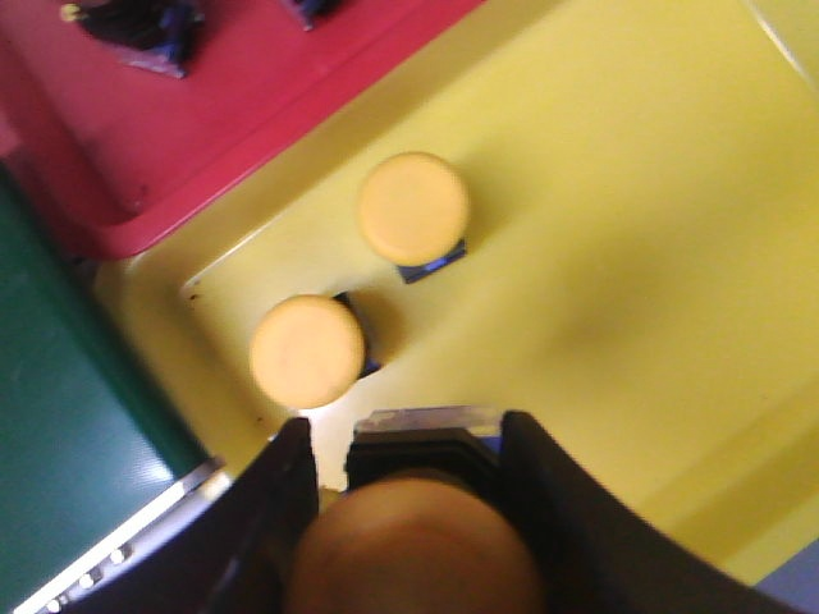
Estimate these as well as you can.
Which sits closer to the camera, the yellow tray at pixel (630, 301) or the yellow button at pixel (413, 198), in this frame?
=> yellow button
Does the yellow button at pixel (413, 198) measure less than 17 millimetres from side to side?
=> No
